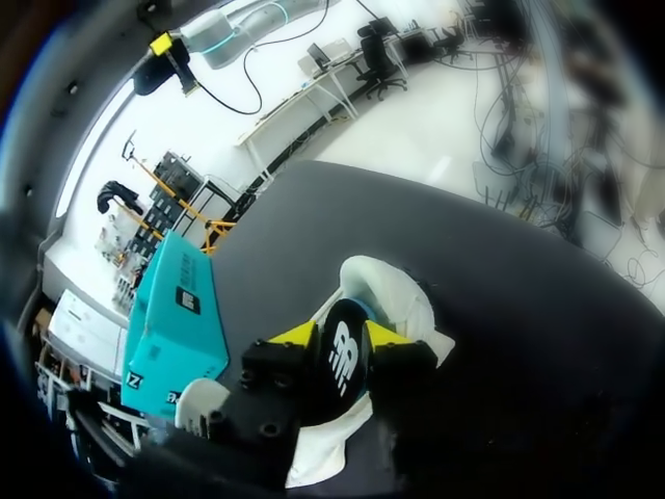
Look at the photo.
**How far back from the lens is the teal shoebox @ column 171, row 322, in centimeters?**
25.7

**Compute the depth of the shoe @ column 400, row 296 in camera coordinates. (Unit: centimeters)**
10.8

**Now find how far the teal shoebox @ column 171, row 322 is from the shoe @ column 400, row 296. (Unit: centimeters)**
34.3

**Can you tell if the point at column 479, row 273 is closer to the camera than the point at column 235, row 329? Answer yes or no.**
yes

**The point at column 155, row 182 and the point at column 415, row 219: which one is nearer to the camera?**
point at column 415, row 219

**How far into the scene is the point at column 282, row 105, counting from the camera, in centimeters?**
214.6

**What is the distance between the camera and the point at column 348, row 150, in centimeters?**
214.8

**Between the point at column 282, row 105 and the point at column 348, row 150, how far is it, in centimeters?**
100.4

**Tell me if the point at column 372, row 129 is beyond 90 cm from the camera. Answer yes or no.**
yes

